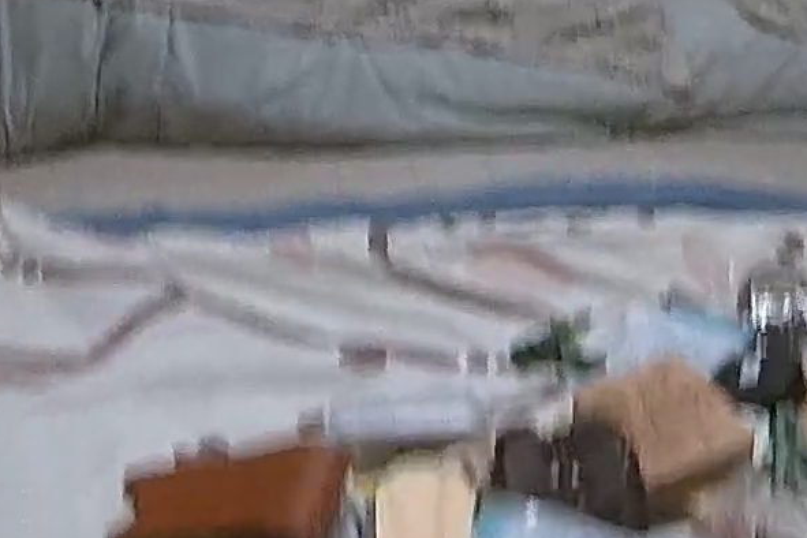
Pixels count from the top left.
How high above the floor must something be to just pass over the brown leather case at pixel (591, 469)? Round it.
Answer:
About 5 cm.
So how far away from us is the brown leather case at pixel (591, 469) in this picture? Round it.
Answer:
About 29 cm.
